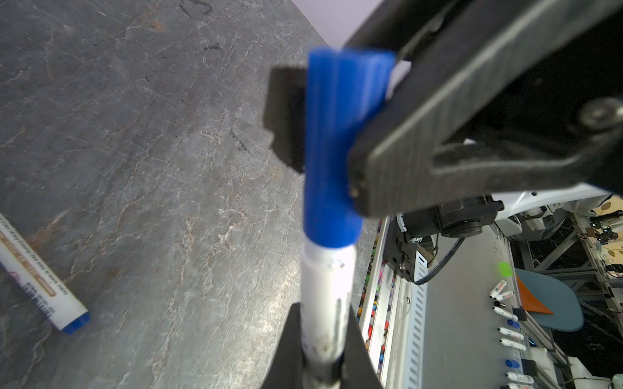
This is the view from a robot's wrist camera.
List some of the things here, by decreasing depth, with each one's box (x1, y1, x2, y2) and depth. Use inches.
blue plastic chair: [516, 269, 583, 332], 46.8 in
white marker with black cap: [505, 371, 534, 384], 18.3 in
blue marker cap: [63, 312, 90, 335], 5.7 in

